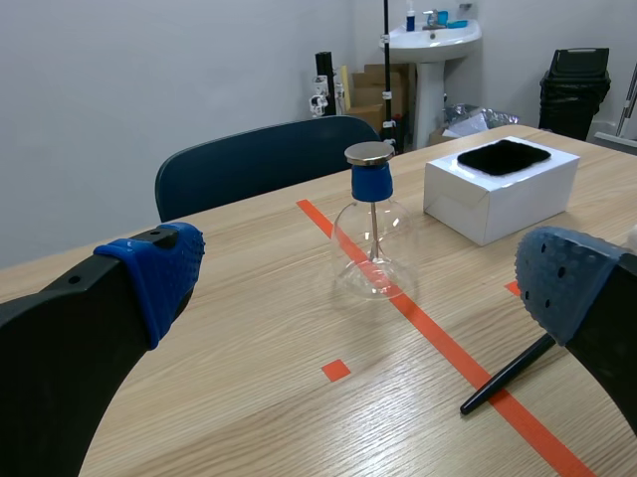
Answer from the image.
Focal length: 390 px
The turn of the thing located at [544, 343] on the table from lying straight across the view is 33 deg.
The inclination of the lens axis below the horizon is 33 deg.
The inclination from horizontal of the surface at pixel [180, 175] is 57 deg.
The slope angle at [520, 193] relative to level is 88 deg.
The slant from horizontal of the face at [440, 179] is 88 deg.
